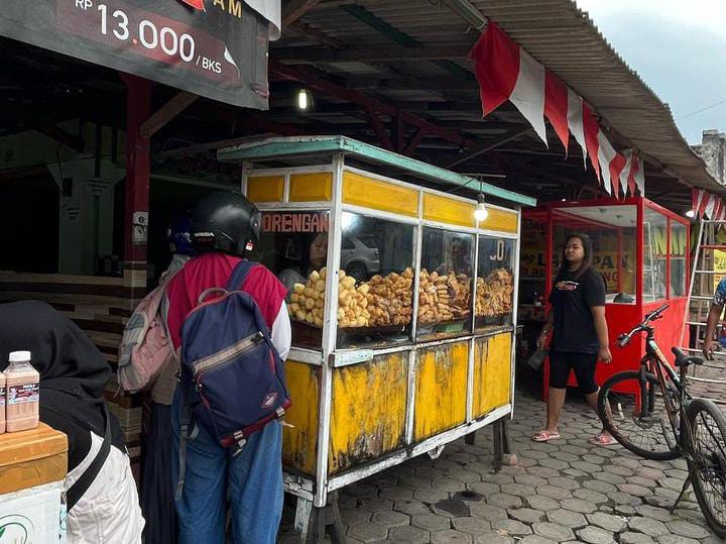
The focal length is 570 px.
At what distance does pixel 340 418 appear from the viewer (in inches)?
114

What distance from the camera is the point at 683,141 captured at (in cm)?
540

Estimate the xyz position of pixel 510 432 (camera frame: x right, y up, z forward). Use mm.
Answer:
(1417, -1538, 5434)

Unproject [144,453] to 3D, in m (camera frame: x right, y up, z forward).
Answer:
(-1.18, -0.98, 3.07)

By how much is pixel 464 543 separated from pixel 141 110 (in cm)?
315

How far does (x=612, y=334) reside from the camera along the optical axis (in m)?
6.09

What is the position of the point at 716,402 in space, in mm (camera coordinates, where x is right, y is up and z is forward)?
(2861, -1053, 4586)

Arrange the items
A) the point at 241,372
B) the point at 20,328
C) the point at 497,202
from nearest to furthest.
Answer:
the point at 20,328
the point at 241,372
the point at 497,202

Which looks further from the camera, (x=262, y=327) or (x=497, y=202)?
(x=497, y=202)

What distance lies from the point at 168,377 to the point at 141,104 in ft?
5.35

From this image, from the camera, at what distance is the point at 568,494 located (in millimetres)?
4070

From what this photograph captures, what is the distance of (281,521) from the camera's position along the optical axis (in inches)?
138

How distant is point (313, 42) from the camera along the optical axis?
3875mm

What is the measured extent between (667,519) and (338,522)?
2.28m

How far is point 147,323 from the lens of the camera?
8.61ft

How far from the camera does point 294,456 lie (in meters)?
2.89

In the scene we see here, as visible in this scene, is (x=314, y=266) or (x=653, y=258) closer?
(x=314, y=266)

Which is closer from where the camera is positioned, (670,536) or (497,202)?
(670,536)

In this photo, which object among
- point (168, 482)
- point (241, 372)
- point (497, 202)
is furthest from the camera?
point (497, 202)

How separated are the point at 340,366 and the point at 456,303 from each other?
1375mm

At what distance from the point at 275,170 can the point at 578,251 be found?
3090 millimetres

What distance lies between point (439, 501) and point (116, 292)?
2.50 m

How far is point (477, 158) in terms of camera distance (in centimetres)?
775
